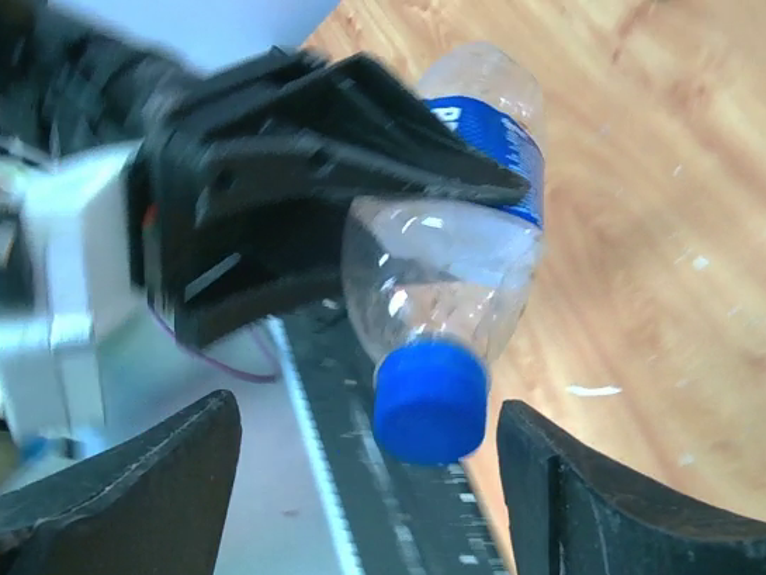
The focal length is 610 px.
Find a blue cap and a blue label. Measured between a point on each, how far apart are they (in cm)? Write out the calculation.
Blue cap: pixel (432, 378), depth ≈ 15.0 cm
Blue label: pixel (489, 130), depth ≈ 24.5 cm
Difference across the image ≈ 9.9 cm
Depth difference = 24.5 − 15.0 = 9.5 cm
Distance = √(difference across the image² + depth difference²) = √(9.9² + 9.5²) = 13.7 cm
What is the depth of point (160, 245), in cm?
18.2
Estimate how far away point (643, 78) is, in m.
0.441
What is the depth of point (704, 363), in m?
0.369
